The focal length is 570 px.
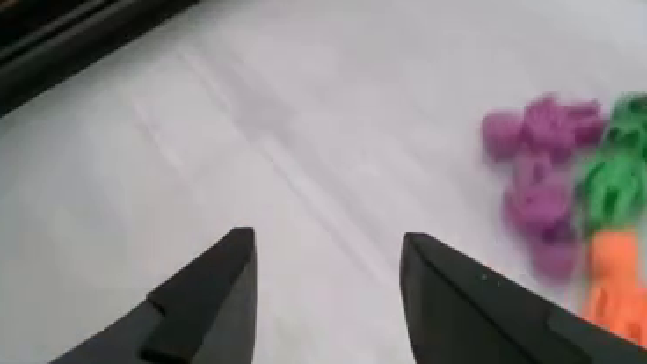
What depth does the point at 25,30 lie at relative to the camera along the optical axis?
28.8cm

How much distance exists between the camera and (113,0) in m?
0.284

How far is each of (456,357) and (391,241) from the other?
0.359ft

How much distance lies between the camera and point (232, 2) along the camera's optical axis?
11.35 inches

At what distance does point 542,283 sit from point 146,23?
22.1 centimetres

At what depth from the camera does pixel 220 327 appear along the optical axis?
0.235 ft

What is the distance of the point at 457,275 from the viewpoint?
0.087 m

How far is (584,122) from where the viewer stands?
0.192 meters

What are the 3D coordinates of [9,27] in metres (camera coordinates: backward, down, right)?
(-0.291, -0.083, -0.170)

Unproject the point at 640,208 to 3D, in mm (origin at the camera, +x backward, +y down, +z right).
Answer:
(-182, 8, 96)

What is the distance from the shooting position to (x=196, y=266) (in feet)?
0.287

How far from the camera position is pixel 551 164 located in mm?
194

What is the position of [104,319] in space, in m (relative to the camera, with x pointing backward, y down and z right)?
(-0.195, 0.048, -0.076)

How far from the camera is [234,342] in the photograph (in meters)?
0.082
